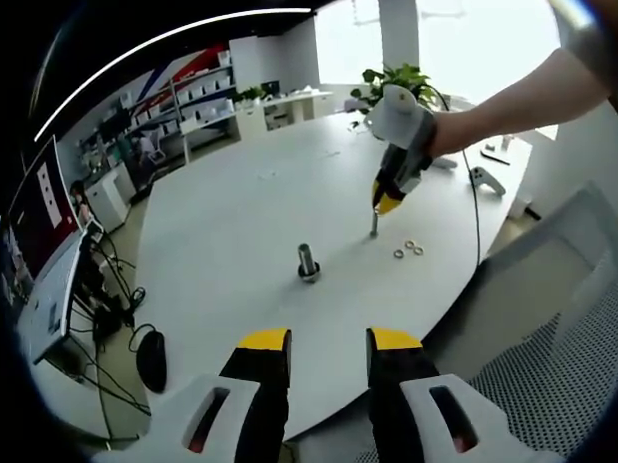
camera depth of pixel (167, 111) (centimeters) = 341.4
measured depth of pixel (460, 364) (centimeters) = 18.2
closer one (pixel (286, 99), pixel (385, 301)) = pixel (385, 301)
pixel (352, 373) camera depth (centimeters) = 21.5
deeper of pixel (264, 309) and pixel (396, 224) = pixel (396, 224)
